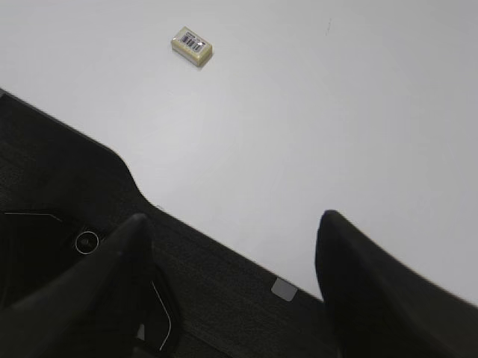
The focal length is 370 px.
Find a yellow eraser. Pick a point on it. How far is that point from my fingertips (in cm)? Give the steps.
Where the fingertips would meet: at (237, 241), depth ≈ 12.1 cm
Yellow eraser: at (187, 42), depth ≈ 32.7 cm
Ahead = object depth - fingertip depth = 32.7 - 12.1 = 20.6 cm
Right of the fingertips ≈ -4.6 cm
Down from the fingertips ≈ -13.4 cm
Straight-line distance = √(ahead² + right² + down²) = √(20.6² + (-4.6)² + (-13.4)²) = 25.0 cm
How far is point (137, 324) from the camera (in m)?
0.105
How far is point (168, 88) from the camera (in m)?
0.326
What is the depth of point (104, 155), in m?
0.971
